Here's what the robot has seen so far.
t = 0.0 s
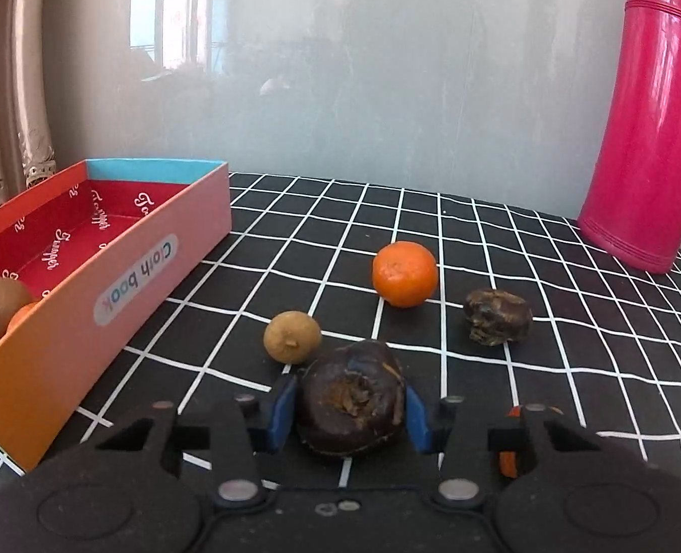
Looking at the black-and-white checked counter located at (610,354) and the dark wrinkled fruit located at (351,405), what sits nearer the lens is the dark wrinkled fruit.
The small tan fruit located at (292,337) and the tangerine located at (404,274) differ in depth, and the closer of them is the small tan fruit.
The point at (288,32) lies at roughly 370 mm from the camera.
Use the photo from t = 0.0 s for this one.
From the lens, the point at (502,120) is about 377 mm away.
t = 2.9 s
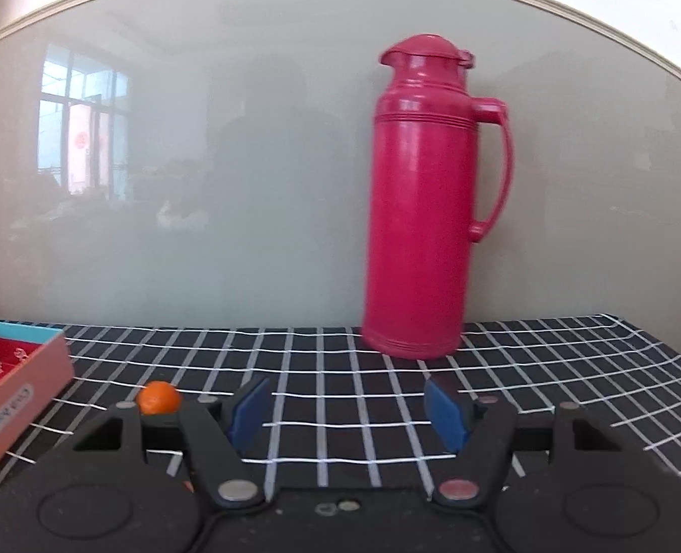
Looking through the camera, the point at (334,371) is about 402 mm away.
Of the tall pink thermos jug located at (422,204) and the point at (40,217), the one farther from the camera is the point at (40,217).
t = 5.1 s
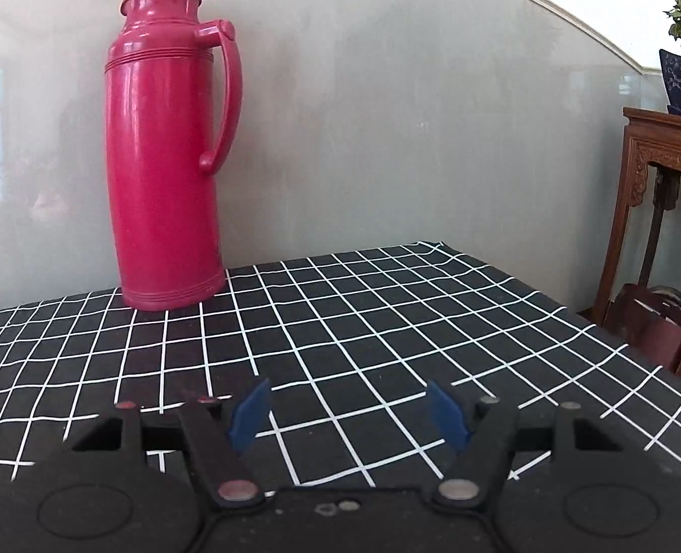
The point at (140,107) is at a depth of 316 mm.
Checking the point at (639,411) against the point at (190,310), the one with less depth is the point at (639,411).
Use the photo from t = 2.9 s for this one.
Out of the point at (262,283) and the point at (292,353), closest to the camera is the point at (292,353).
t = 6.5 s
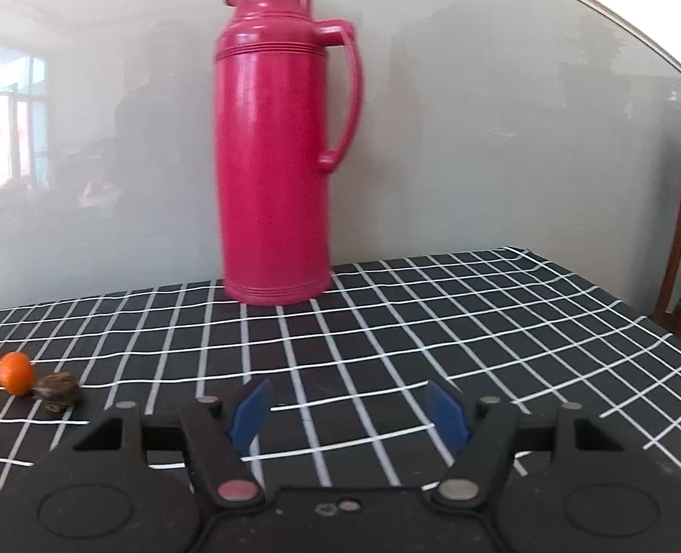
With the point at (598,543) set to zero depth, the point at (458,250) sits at 562 mm.
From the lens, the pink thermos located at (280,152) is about 365 mm away.
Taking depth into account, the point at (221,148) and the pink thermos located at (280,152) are 74 mm apart.
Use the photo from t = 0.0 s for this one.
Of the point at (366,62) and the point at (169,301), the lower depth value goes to the point at (169,301).
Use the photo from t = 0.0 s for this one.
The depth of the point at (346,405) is 120 mm.
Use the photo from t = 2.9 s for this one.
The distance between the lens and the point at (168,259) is 508 mm.
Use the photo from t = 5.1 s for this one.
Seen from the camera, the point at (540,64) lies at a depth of 616 mm.
